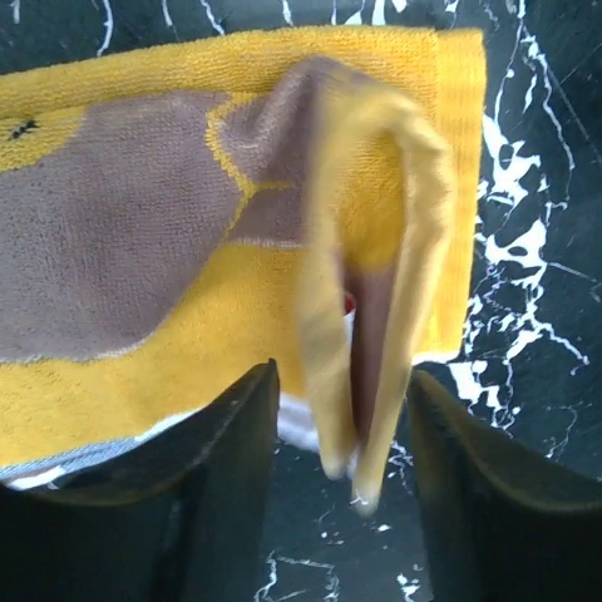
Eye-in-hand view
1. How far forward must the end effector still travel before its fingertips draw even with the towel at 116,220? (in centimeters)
About 3.5 cm.
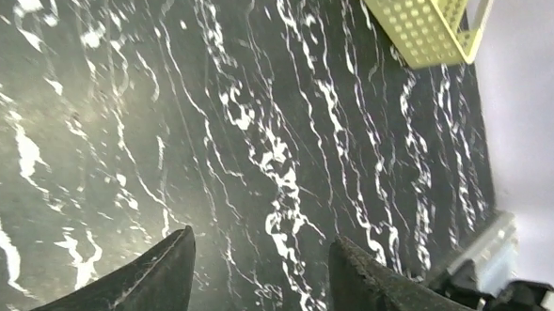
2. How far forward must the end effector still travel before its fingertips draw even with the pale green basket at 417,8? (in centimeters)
About 39.6 cm.
